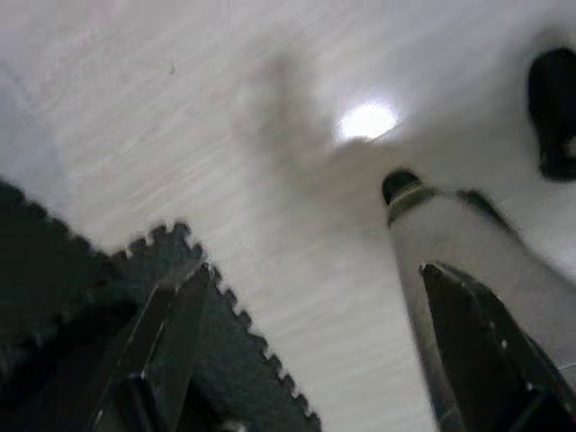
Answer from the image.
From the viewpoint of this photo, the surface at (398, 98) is 49.7 cm away.
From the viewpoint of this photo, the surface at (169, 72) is 51.5 cm away.
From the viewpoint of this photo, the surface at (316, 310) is 61.3 cm away.
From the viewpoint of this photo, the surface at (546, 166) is 48.4 cm away.
